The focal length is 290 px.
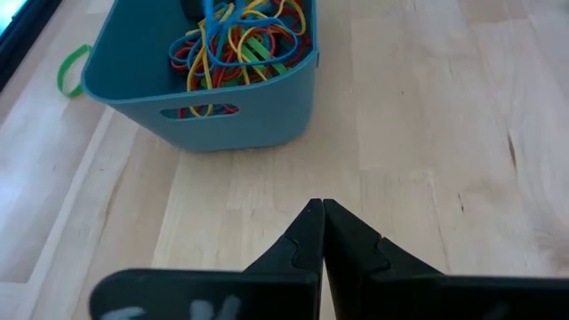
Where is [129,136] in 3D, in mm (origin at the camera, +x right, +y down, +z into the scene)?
(-140, -24, 253)

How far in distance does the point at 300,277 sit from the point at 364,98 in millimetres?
213

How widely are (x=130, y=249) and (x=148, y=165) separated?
67 millimetres

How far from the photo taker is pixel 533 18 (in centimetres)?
23.5

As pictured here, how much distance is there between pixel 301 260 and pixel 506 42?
0.880 feet

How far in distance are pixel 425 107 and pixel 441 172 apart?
5.5 cm

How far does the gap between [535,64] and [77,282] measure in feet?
1.209

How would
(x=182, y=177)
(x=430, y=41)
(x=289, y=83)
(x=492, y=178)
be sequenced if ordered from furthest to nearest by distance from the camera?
(x=430, y=41)
(x=182, y=177)
(x=492, y=178)
(x=289, y=83)

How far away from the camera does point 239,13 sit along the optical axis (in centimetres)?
22.9

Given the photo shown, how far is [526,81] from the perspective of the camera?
0.210 metres

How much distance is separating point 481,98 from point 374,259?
0.670 ft

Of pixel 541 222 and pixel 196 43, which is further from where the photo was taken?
pixel 196 43

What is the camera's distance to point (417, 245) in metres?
0.171

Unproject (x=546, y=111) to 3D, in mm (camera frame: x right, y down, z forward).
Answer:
(178, -36, 196)

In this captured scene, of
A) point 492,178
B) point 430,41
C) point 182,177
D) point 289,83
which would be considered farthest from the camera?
point 430,41

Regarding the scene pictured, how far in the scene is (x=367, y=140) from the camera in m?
0.210

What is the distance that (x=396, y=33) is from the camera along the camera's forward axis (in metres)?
0.255

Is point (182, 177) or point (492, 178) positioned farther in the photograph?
point (182, 177)

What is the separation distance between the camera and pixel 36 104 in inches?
11.67

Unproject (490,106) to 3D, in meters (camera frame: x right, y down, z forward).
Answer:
(0.146, -0.041, 0.205)

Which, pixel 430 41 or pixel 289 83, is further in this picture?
pixel 430 41

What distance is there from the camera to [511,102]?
8.03 inches

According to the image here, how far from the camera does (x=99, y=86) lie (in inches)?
7.01
